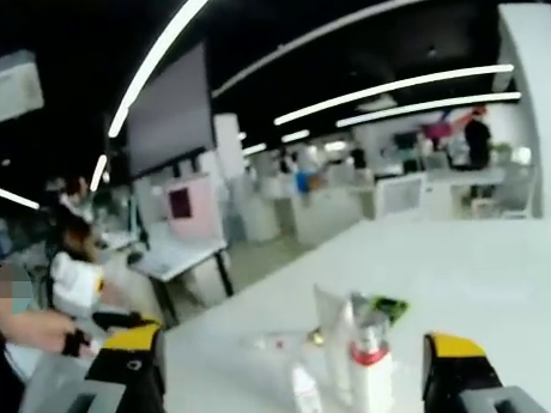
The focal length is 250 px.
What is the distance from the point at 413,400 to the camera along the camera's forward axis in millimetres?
229

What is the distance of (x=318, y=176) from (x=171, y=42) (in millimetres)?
2329

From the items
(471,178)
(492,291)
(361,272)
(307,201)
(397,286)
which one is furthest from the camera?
(307,201)

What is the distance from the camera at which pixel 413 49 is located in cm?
303.9

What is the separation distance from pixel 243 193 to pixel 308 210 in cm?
148.1

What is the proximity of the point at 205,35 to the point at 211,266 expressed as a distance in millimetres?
2506

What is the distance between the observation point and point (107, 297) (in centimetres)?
140.9

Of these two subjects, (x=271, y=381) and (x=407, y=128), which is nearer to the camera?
(x=271, y=381)

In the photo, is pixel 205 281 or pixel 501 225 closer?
pixel 501 225

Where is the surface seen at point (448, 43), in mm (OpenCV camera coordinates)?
(2641, -2641, 2696)

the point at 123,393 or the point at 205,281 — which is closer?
the point at 123,393

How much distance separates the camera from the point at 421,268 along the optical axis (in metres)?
0.60

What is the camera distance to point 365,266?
28.53 inches

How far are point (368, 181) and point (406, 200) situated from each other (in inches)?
37.77

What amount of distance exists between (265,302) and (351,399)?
1.359ft

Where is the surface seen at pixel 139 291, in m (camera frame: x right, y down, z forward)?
(-0.994, 0.598, 1.580)

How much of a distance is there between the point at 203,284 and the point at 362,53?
3806 mm

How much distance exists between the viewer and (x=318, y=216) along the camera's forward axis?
299.4cm

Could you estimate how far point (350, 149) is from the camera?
18.167 ft

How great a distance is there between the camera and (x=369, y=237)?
97.7 cm

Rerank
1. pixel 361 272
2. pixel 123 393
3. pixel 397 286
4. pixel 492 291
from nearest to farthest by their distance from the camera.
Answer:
1. pixel 123 393
2. pixel 492 291
3. pixel 397 286
4. pixel 361 272

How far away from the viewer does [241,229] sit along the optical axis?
416.5 cm

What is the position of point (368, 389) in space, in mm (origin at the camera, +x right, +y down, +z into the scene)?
(99, 202, 214)
